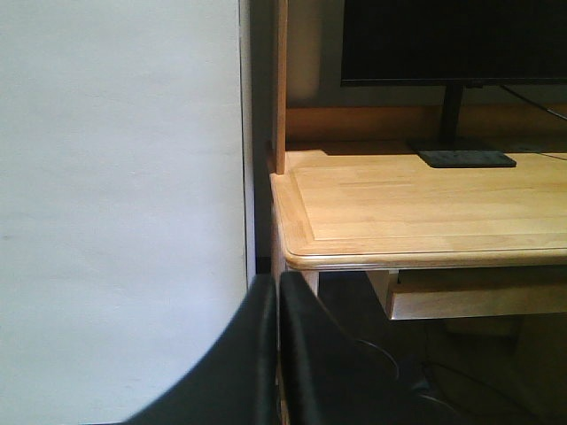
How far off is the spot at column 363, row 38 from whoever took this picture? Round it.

32 inches

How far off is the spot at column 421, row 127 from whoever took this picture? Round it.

41 inches

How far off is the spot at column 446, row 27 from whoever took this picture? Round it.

32 inches

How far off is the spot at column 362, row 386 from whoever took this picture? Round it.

3 inches

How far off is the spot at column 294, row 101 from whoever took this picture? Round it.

41 inches

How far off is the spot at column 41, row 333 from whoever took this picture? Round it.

36 inches

